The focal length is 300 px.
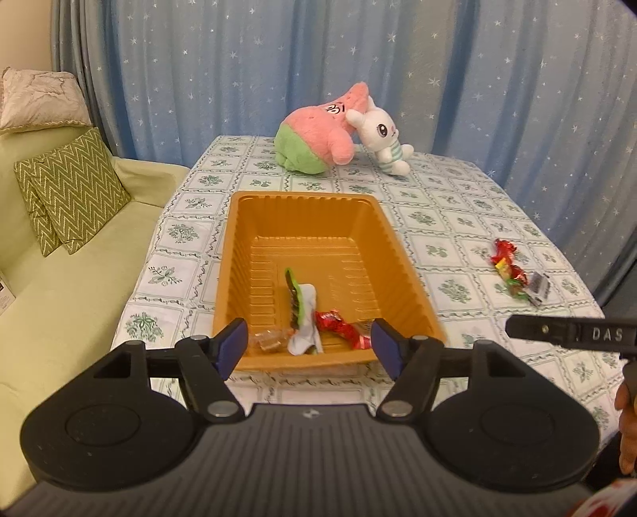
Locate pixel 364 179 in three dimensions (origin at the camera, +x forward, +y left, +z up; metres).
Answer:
(0.629, -0.118, 0.158)

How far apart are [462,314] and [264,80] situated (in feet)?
2.89

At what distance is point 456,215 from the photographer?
0.55m

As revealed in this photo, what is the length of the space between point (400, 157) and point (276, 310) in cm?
47.3

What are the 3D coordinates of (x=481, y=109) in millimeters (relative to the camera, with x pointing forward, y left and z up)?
(748, -543, 449)

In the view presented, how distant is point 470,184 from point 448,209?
203 mm

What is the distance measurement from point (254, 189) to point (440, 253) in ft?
1.16

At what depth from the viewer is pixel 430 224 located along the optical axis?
514 mm

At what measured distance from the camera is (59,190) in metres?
0.75

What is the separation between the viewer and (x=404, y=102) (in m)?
0.77

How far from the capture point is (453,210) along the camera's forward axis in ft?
1.85

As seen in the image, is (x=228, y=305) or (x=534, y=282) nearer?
(x=228, y=305)

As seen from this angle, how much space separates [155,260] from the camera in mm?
377

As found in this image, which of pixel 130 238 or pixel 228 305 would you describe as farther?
pixel 130 238

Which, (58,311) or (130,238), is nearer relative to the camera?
(58,311)

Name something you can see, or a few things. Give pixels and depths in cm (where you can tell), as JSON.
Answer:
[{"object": "white rabbit plush", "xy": [382, 135], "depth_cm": 58.3}, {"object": "zigzag cushion", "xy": [68, 195], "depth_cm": 78.1}, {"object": "orange tray", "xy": [315, 207], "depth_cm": 43.3}, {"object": "small clear-wrapped candy", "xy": [271, 338]}, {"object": "red snack pack", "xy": [342, 328], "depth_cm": 31.2}]

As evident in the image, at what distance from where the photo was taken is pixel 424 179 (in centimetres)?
66.4

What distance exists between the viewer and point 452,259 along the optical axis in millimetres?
447
